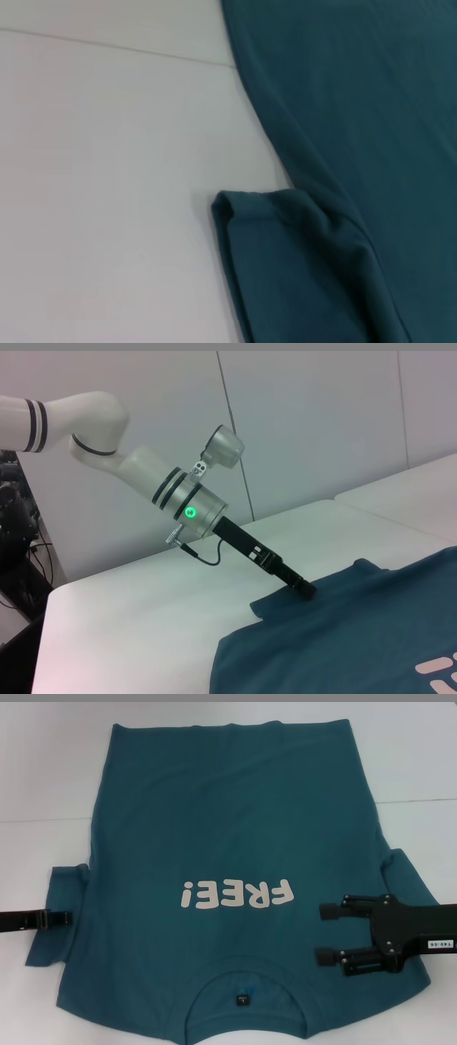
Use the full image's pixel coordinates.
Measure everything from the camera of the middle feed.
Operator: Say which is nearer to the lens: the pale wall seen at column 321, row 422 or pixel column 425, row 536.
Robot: Pixel column 425, row 536.
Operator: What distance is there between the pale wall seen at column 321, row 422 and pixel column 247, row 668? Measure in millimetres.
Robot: 615 millimetres.
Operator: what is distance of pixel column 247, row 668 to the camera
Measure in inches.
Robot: 18 inches.
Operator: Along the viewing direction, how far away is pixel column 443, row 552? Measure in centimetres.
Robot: 60 centimetres.
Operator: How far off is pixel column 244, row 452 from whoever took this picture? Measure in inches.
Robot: 35 inches.
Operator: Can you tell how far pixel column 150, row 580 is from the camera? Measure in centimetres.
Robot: 76 centimetres.
